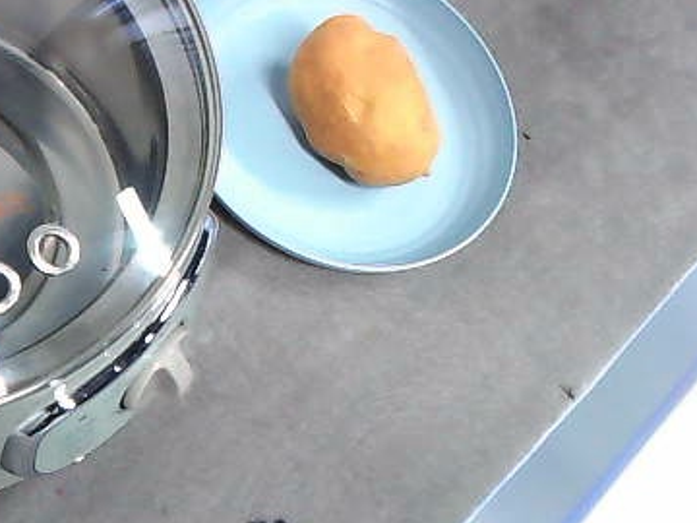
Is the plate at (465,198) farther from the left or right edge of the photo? Left.
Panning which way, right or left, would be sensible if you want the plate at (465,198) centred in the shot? Right.
